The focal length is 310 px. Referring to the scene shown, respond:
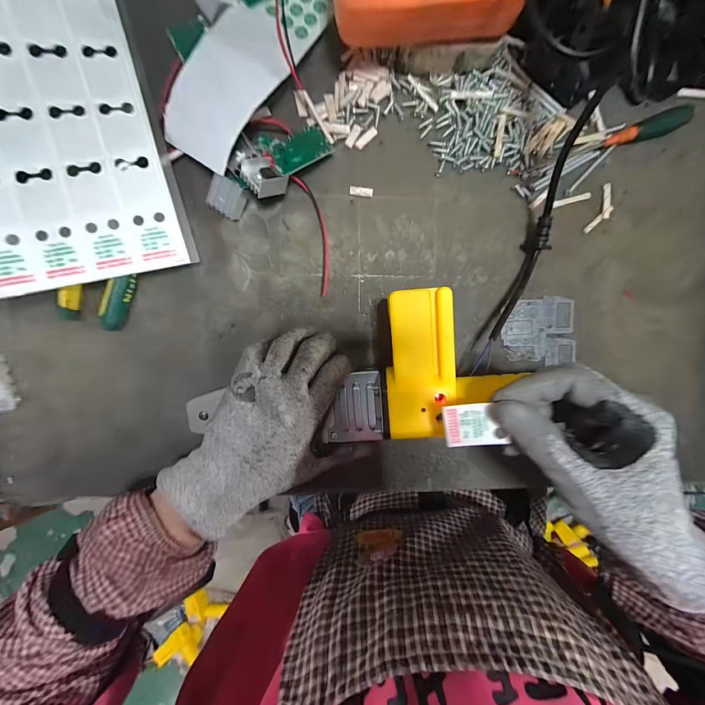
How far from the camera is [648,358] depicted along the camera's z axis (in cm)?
29.5

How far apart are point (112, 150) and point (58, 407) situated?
8.48 inches

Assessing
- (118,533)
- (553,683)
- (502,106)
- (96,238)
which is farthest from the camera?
(502,106)

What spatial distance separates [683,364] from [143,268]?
1.591ft

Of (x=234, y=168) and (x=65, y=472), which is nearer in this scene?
(x=234, y=168)

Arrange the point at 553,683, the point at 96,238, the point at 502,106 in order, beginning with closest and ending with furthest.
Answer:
the point at 553,683 < the point at 96,238 < the point at 502,106

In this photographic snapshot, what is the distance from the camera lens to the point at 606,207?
0.28 metres

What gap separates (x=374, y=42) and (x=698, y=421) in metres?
0.43

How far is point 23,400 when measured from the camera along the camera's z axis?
0.26m

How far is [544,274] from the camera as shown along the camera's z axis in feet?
0.93

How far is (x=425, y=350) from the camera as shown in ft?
0.77

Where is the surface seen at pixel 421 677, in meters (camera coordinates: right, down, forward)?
(0.043, 0.202, 0.195)

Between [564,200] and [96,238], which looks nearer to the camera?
[96,238]

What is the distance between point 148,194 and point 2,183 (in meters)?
0.09

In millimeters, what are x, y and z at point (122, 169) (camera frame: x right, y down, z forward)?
(-173, -138, 236)

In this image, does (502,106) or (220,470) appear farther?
(502,106)

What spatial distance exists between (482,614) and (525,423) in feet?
0.46

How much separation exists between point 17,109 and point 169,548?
0.33 meters

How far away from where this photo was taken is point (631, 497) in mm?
164

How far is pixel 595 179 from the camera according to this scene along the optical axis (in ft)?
0.91

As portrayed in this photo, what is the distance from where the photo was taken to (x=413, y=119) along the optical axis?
10.41 inches

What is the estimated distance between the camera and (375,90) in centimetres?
25.6

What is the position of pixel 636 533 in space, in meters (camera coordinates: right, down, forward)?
(0.153, 0.097, 0.168)
